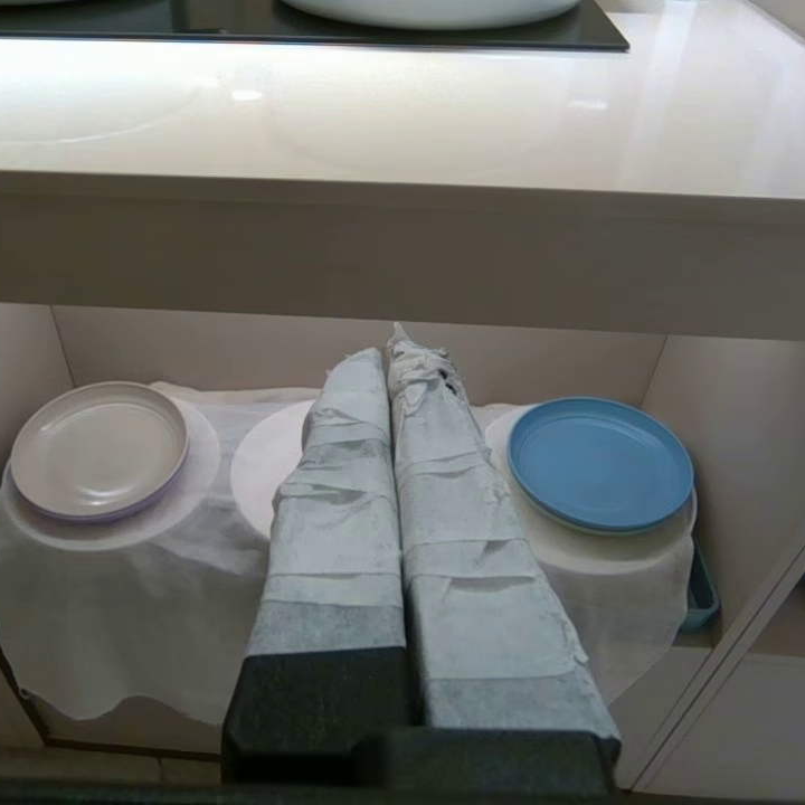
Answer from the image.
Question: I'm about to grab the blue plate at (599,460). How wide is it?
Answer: 18.8 centimetres

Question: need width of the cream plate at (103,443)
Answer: 18.9 centimetres

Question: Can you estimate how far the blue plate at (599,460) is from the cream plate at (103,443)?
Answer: 55.6 centimetres

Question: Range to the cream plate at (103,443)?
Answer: 81.9 centimetres

